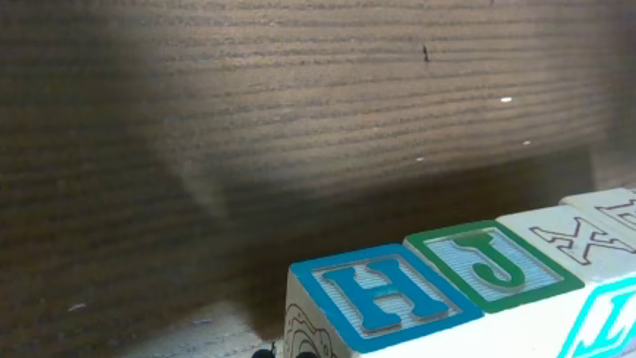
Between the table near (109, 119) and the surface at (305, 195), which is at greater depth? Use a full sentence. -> Ranking the table near (109, 119) and the surface at (305, 195) by depth, the farther comes out as the surface at (305, 195).
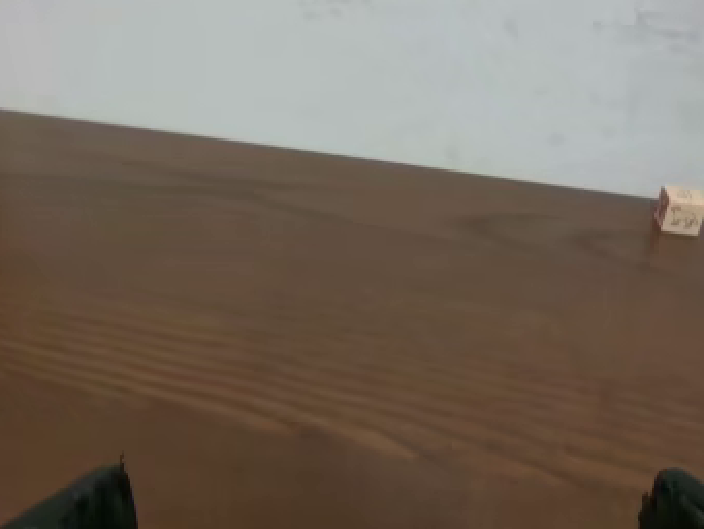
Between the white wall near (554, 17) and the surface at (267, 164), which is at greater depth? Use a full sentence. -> Ranking the white wall near (554, 17) and the surface at (267, 164) by depth, the farther comes out as the surface at (267, 164).
